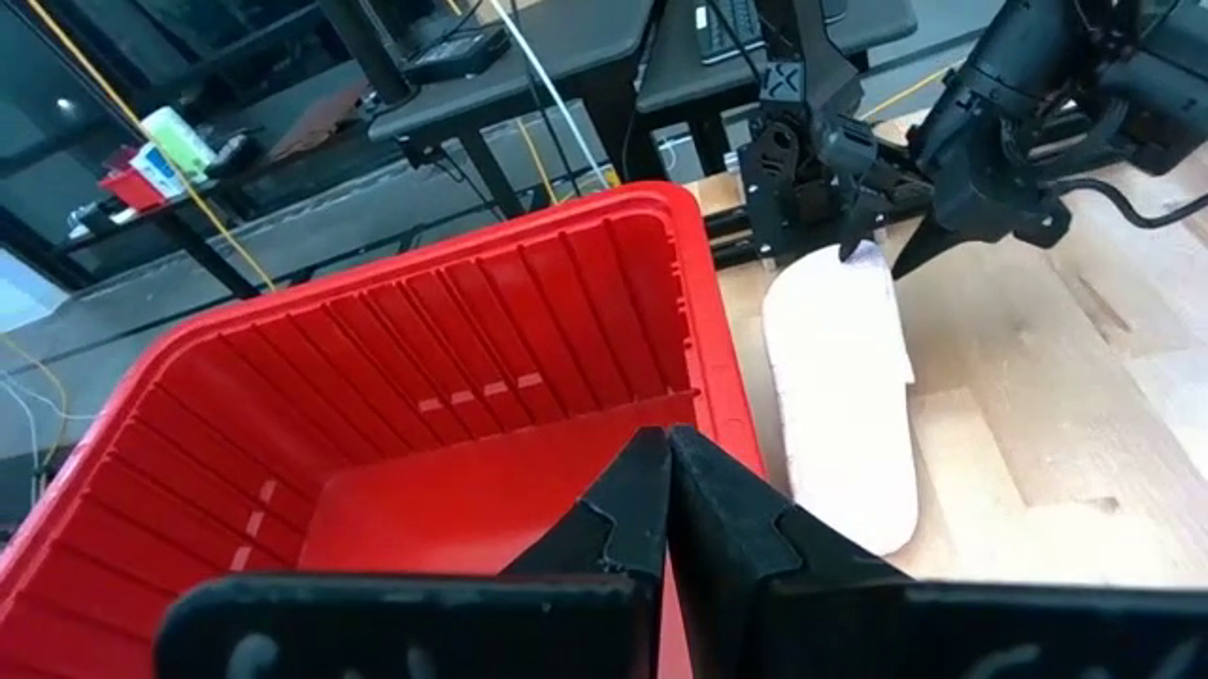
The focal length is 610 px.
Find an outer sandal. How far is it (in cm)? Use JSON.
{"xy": [842, 400], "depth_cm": 42.2}
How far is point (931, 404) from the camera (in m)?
0.457
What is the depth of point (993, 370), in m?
0.456
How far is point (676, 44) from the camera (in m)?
0.901
